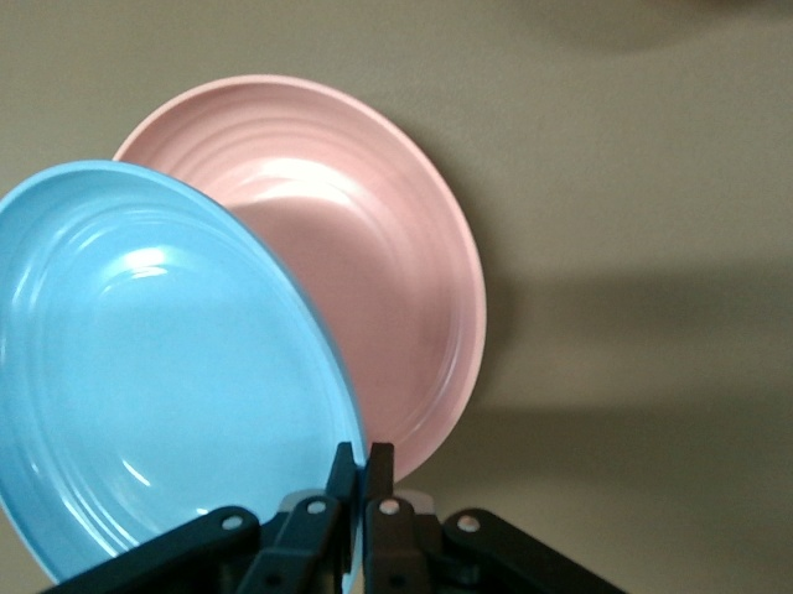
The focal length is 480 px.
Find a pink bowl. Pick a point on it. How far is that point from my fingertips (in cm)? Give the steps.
Where the fingertips would meet: at (368, 473), depth ≈ 16.4 cm
Pink bowl: at (326, 180), depth ≈ 22.3 cm
Ahead = object depth − fingertip depth = 22.3 − 16.4 = 5.9 cm
Right of the fingertips ≈ -2.3 cm
Down from the fingertips ≈ -11.5 cm
Total distance = √(ahead² + right² + down²) = √(5.9² + (-2.3)² + (-11.5)²) = 13.1 cm
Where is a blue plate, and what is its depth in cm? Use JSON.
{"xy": [175, 386], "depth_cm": 17.3}
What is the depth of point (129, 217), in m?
0.157
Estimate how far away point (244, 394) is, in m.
0.168
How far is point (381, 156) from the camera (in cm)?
20.6
